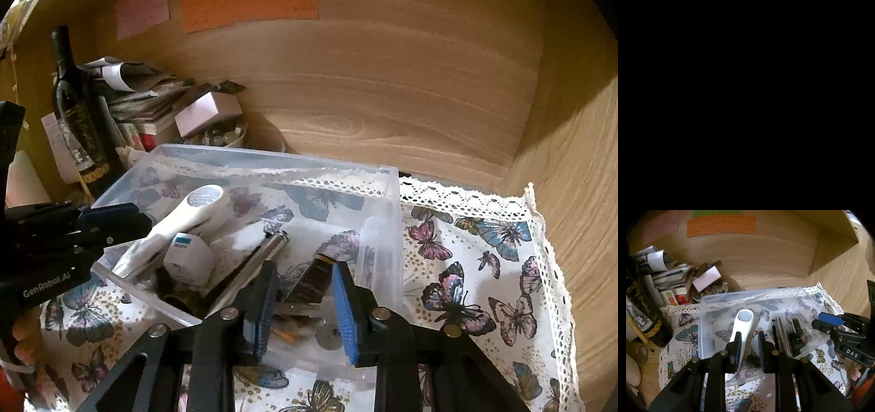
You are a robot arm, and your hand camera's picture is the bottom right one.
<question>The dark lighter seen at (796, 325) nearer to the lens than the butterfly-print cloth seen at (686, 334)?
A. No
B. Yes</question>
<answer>A</answer>
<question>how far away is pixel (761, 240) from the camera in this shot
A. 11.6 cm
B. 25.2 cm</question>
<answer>B</answer>
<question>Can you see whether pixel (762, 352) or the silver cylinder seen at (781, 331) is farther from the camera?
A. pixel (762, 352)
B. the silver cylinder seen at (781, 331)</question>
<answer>B</answer>
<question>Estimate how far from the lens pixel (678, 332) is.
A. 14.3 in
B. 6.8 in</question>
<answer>B</answer>
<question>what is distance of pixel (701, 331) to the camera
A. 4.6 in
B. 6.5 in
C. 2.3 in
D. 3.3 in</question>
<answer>A</answer>
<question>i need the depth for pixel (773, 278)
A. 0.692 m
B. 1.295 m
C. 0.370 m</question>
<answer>C</answer>
